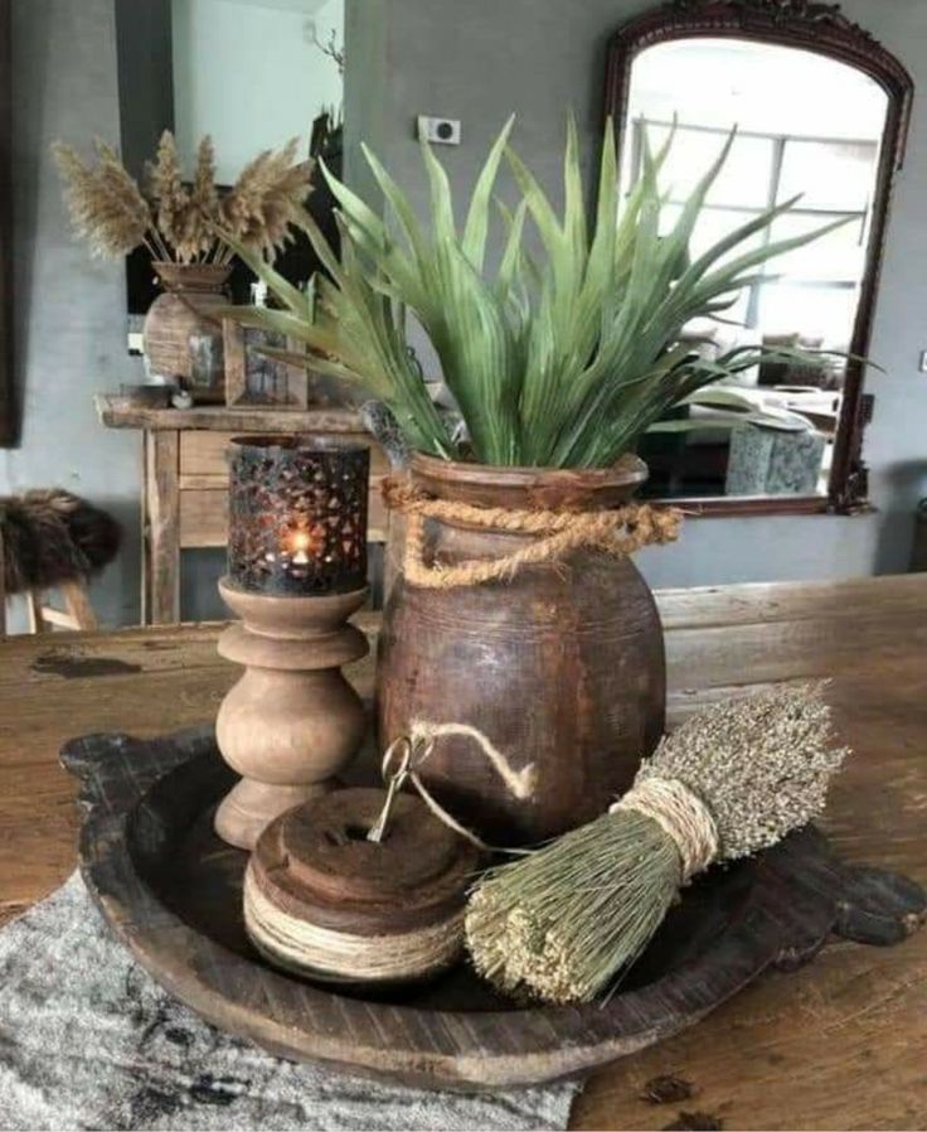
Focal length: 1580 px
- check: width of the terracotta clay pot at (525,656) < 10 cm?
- No
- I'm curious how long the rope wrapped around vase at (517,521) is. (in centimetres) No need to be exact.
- Best guess, 18 cm.
